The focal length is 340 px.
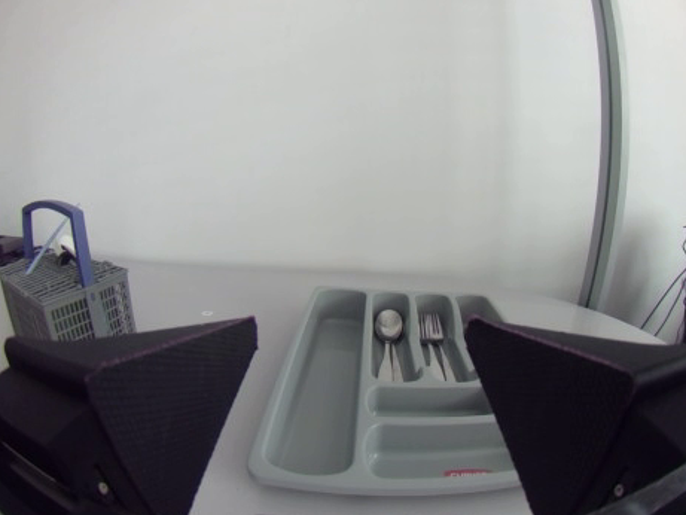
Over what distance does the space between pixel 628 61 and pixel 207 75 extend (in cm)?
122.9

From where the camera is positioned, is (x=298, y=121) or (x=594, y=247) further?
(x=298, y=121)

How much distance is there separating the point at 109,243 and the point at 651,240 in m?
1.699

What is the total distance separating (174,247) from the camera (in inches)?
32.19

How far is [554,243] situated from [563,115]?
356 millimetres

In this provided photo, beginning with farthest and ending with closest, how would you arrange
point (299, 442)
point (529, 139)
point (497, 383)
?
point (529, 139), point (299, 442), point (497, 383)

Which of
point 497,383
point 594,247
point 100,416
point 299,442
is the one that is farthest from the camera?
point 594,247

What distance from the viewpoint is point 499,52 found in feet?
2.201

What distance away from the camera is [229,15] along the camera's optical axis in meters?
0.659

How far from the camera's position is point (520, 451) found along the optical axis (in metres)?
0.065

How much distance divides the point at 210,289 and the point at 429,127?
0.607m

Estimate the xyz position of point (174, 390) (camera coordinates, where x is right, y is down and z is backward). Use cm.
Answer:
(-3.0, 2.3, -5.1)

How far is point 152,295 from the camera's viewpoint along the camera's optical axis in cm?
60.7

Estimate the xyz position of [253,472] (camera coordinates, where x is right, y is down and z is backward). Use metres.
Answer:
(-0.071, 0.165, -0.215)

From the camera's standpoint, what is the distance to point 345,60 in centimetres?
69.3

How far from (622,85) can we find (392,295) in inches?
25.16

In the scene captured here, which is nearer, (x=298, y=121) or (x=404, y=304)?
(x=404, y=304)

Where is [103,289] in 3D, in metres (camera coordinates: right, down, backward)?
(-0.290, 0.043, -0.333)

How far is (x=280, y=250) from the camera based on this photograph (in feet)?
2.673

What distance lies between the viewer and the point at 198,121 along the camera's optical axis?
734mm

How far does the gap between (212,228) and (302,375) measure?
21.55 inches

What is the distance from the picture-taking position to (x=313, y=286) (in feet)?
2.347

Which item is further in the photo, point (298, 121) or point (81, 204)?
point (81, 204)
